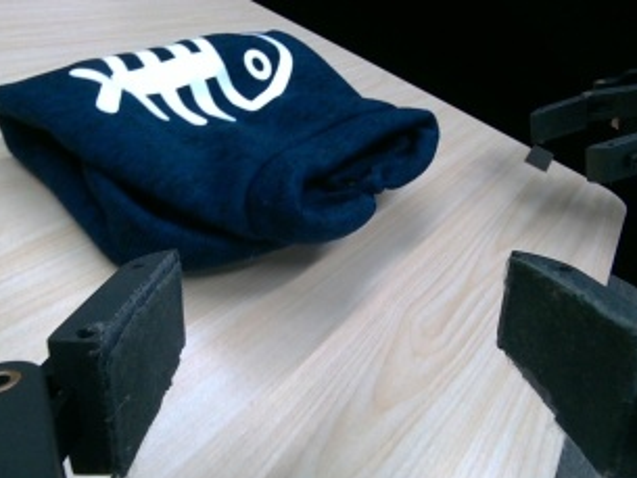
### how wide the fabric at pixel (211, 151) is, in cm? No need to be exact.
Approx. 20 cm.

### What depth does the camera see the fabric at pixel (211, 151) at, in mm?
Approx. 203 mm.

